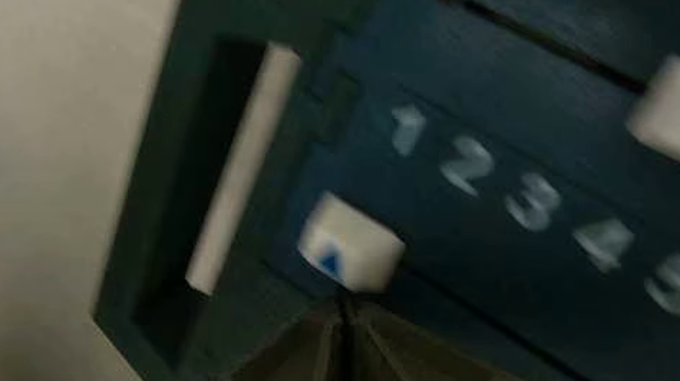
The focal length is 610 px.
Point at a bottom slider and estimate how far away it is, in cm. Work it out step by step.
Location: (349, 242)
Edges: (307, 221), (391, 273)
Size in the image = √((391 − 307)² + (273 − 221)²) = 99 px
True size ≈ 2.2 cm
Distance = focal length × true size ÷ size in the image = 610 × 2.2 ÷ 99 = 13.6 cm
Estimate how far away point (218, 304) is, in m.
0.169
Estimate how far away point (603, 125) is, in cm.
11.1
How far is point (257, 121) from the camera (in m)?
0.251
